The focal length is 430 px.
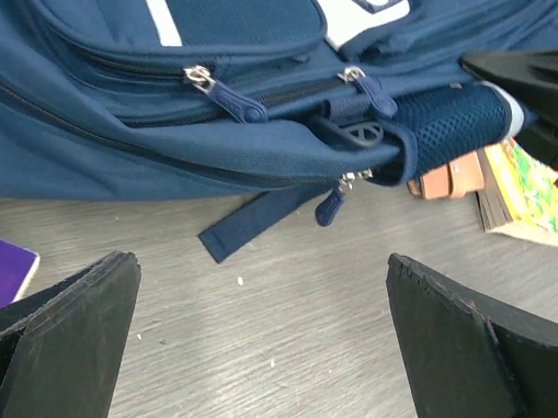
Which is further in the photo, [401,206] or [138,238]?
[401,206]

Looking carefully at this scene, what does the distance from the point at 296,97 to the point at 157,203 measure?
0.138 metres

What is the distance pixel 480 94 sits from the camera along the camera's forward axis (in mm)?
241

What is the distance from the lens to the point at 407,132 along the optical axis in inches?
8.58

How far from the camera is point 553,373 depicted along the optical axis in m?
0.064

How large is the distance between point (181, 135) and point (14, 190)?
0.081 metres

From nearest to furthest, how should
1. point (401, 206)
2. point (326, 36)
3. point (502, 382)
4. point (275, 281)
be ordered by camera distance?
point (502, 382) < point (326, 36) < point (275, 281) < point (401, 206)

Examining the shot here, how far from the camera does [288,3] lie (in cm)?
24.5

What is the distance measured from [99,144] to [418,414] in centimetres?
15.9

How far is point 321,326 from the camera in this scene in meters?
0.332

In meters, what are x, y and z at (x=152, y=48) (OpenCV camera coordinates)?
(-0.055, -0.070, 0.188)

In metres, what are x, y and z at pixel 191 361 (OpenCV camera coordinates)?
(-0.056, 0.098, 0.273)

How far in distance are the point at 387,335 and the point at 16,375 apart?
32.5cm

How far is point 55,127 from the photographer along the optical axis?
0.179 meters

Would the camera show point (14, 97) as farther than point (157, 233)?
No

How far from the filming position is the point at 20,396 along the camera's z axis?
0.078 m

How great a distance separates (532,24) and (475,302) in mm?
275

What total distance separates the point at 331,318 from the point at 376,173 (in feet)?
0.477

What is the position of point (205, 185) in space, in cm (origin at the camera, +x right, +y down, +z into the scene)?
(-3.6, -1.1, 21.2)

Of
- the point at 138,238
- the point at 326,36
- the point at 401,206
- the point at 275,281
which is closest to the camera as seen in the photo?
the point at 326,36

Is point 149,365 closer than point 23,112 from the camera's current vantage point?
No

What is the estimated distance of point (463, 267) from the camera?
1.453ft

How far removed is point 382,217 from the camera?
409 millimetres
